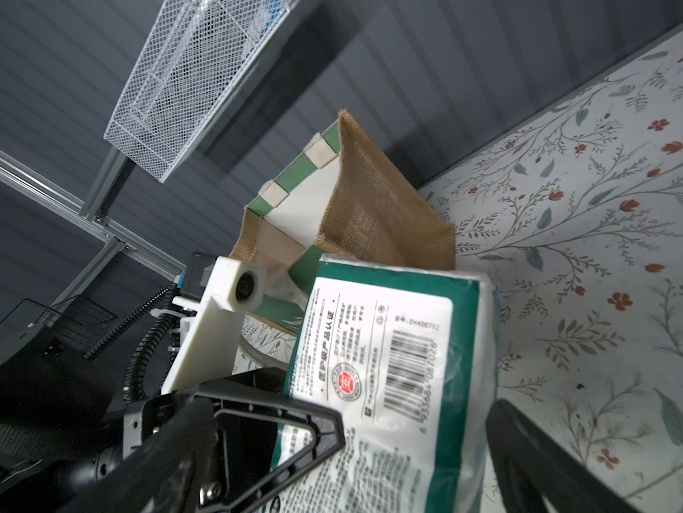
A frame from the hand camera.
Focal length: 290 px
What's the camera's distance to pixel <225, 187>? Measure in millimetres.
691 millimetres
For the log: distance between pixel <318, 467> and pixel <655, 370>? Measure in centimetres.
26.7 centimetres
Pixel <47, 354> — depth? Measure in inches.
6.5 inches
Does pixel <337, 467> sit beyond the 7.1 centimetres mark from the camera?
yes
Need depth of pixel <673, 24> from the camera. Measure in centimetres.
36.8 centimetres
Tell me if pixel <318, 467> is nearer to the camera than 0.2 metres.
yes
